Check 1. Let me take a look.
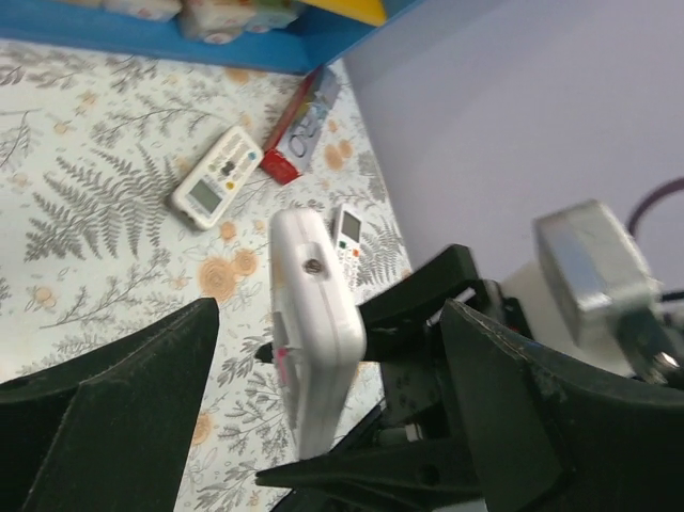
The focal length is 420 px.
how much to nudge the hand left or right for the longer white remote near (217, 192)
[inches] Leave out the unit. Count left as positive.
5
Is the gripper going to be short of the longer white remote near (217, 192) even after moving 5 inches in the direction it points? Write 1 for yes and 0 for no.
1
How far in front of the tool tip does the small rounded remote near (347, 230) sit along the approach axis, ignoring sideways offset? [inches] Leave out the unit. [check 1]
12
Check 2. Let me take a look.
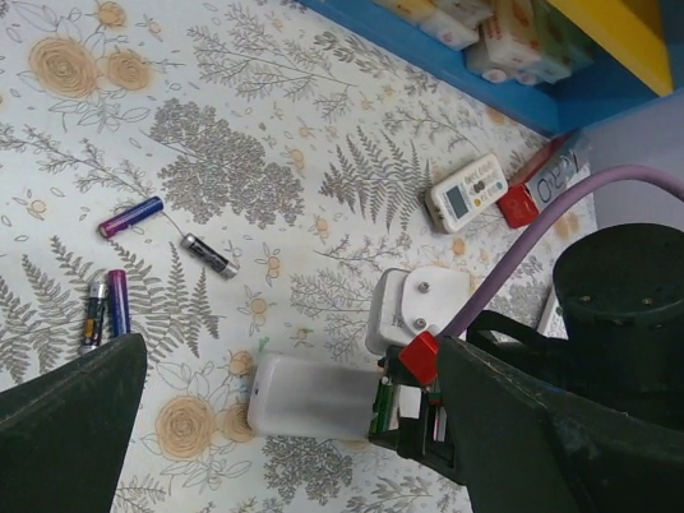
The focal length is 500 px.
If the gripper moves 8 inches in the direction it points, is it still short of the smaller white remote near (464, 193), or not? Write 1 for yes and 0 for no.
1
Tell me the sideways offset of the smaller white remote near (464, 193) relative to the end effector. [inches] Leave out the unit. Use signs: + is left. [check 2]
-7
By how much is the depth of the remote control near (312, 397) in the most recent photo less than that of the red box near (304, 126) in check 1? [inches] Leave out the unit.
6
